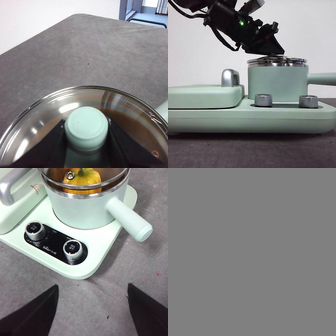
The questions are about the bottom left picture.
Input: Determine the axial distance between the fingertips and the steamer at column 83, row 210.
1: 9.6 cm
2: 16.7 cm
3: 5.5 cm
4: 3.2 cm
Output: 2: 16.7 cm
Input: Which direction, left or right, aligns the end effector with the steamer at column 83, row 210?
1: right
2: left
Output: 2: left
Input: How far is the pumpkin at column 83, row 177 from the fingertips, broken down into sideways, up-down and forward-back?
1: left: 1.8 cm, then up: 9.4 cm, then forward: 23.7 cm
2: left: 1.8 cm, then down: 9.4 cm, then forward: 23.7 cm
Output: 1: left: 1.8 cm, then up: 9.4 cm, then forward: 23.7 cm
